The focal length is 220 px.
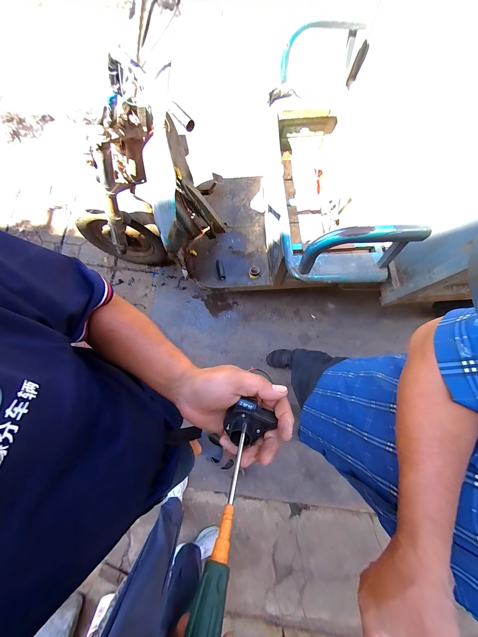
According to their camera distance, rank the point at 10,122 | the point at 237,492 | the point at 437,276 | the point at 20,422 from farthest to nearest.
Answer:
the point at 10,122
the point at 237,492
the point at 437,276
the point at 20,422

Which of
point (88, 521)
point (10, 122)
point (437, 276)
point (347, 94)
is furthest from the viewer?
point (10, 122)

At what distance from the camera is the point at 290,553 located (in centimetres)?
113.5

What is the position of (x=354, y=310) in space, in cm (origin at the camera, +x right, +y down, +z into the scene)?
(74.6, -4.8, 141.4)

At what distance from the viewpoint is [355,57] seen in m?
0.94

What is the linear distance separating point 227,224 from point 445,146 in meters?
1.10

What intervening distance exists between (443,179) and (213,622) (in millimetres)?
1678

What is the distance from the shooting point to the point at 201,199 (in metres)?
1.00

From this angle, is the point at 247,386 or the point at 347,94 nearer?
the point at 247,386

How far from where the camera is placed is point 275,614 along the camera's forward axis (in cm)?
107.9

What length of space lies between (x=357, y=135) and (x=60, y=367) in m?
1.59

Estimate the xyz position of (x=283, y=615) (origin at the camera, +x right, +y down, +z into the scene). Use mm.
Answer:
(210, 1417, 1045)

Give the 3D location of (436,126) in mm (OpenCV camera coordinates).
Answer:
(917, -891, 1016)

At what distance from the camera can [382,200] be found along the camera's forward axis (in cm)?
123.9

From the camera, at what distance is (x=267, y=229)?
1.23 meters

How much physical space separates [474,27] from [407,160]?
0.41 meters

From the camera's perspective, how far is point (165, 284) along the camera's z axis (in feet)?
4.85

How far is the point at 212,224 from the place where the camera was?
1146 mm

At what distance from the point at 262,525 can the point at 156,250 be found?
1.67 m

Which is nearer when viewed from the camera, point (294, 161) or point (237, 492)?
point (294, 161)

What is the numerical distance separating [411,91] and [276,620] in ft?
8.67

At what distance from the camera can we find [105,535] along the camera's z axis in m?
0.30

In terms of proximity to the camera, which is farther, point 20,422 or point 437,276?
point 437,276
